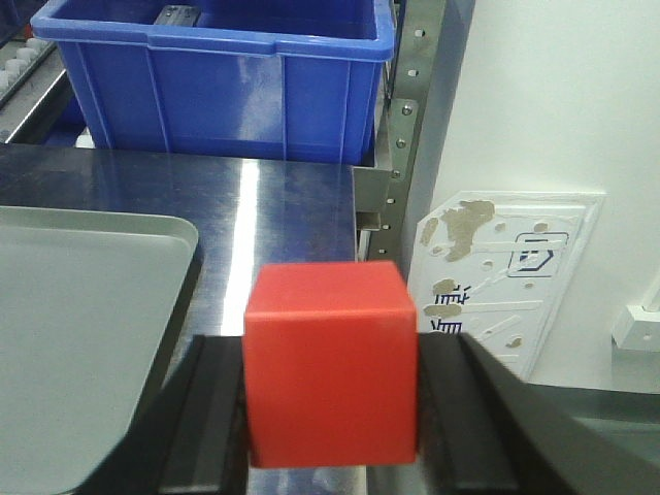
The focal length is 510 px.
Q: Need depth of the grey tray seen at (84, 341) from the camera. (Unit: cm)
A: Somewhere near 34.7 cm.
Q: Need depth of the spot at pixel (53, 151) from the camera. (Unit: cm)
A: It's roughly 56.1 cm from the lens.
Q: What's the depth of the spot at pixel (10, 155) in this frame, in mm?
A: Close to 544 mm.
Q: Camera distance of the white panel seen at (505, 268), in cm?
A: Close to 94.1 cm.
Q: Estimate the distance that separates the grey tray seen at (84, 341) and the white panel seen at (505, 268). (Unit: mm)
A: I'd say 770 mm.
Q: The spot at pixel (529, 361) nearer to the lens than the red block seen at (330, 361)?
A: no
